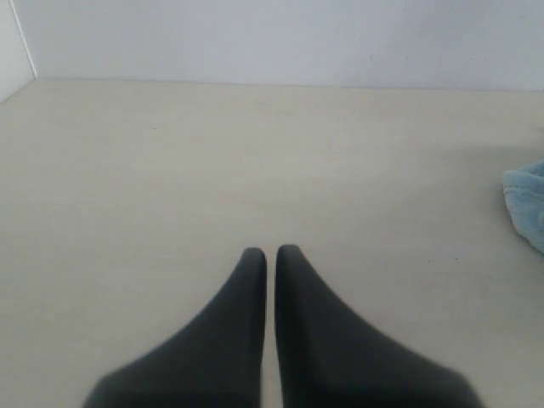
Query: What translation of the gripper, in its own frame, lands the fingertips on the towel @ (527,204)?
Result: right 23.7 centimeters, down 8.3 centimeters, forward 26.0 centimeters
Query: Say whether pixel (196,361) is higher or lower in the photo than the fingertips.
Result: lower
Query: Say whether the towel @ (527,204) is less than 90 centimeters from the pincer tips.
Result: yes
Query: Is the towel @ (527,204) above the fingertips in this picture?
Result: yes
